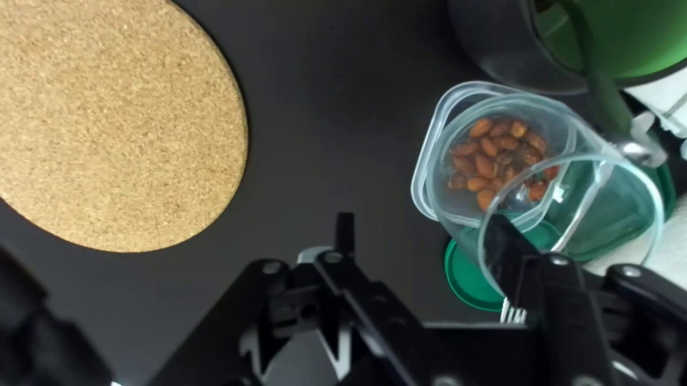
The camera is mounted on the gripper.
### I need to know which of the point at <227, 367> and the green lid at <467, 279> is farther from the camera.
the green lid at <467, 279>

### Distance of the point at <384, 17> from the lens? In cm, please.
24.1 cm

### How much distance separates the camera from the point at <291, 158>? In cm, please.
27.4 cm

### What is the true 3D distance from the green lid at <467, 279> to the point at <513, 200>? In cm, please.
7.9 cm

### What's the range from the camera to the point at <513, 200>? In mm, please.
266 mm

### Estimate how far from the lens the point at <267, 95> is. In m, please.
0.258 m

